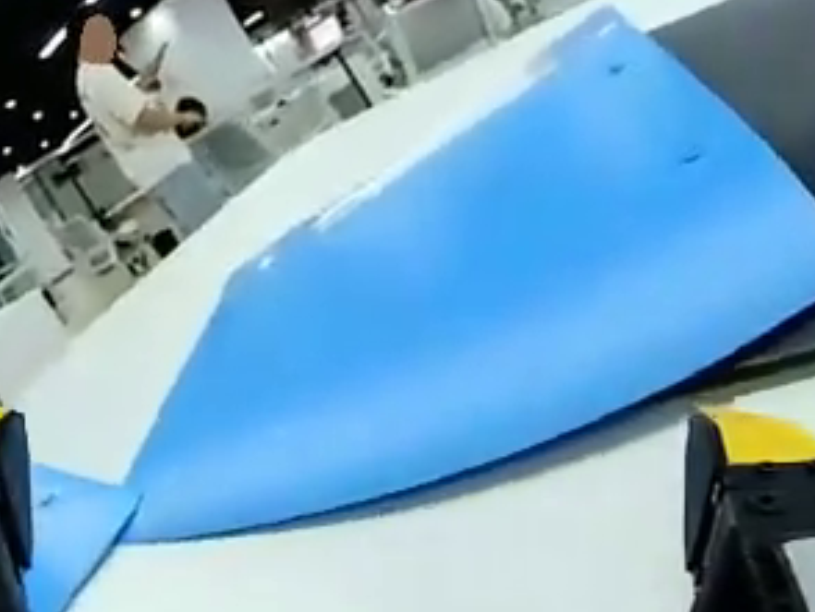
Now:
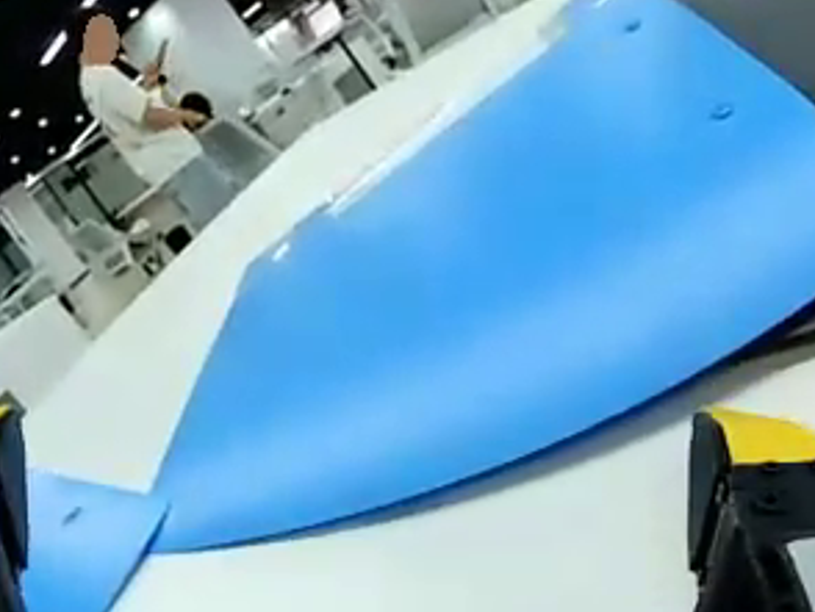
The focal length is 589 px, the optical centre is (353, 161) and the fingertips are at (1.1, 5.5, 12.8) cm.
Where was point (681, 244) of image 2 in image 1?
[637, 278]
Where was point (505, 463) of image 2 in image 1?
[471, 468]
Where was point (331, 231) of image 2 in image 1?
[317, 244]
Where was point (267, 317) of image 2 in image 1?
[249, 322]
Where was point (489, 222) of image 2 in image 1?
[459, 250]
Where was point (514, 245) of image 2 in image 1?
[482, 271]
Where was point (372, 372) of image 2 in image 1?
[346, 381]
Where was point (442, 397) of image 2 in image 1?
[412, 406]
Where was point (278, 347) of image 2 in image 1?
[258, 352]
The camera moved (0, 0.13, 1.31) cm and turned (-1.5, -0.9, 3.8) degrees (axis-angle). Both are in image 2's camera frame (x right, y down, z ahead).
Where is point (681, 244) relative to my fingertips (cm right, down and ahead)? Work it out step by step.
Match in image 1: (637, 278)
Lens distortion: too large to triangulate
Depth ≈ 15.0 cm
Right of the camera ≈ 9.5 cm
Down from the camera ≈ 2.4 cm
Offset = (right, down, depth) − fingertips = (9.5, 2.4, 15.0) − (1.1, 5.5, 12.8) = (8.4, -3.1, 2.2) cm
Would closing now pinch that exact spot? no
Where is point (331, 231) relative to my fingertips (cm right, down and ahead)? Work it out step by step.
Match in image 1: (317, 244)
Lens distortion: small
With the camera's turn undone = (317, 244) rotated by (1.5, 0.9, -3.8) degrees = (331, 230)
Shift in y = 230 − 231 = -1 px, too small to triangulate
Depth ≈ 37.1 cm
Right of the camera = (x − centre x) × depth ÷ focal length = (331 − 353) × 37.1 ÷ 589 = -1.4 cm
Down from the camera = (y − centre y) × depth ÷ focal length = (231 − 161) × 37.1 ÷ 589 = 4.4 cm
Offset = (right, down, depth) − fingertips = (-1.4, 4.4, 37.1) − (1.1, 5.5, 12.8) = (-2.5, -1.1, 24.3) cm
Would closing now pinch that exact spot? no
